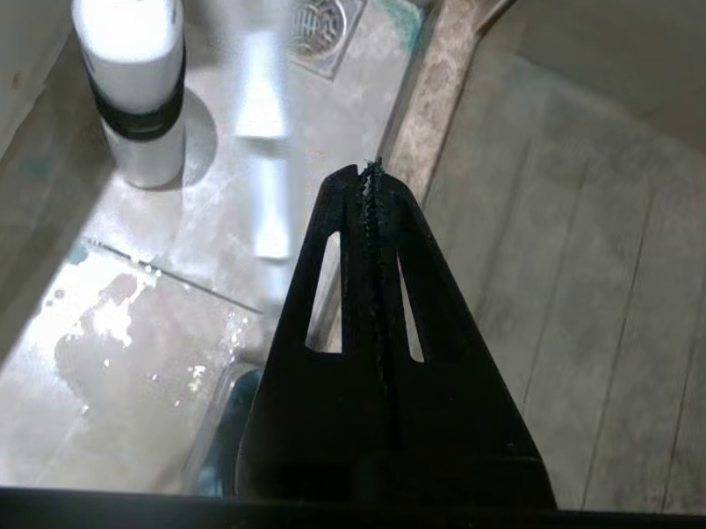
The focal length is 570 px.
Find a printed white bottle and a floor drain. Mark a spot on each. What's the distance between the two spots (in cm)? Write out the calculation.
Printed white bottle: pixel (127, 10), depth: about 28.1 cm
Floor drain: pixel (319, 14), depth: about 58.7 cm
Difference across the image: about 14.6 cm
Depth difference = 58.7 - 28.1 = 30.6 cm
Distance = sqrt(difference across the image^2 + depth difference^2) = sqrt(14.6^2 + 30.6^2) = 33.9 cm
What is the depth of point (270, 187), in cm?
53.0
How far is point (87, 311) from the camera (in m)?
0.471
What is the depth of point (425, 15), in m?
0.611
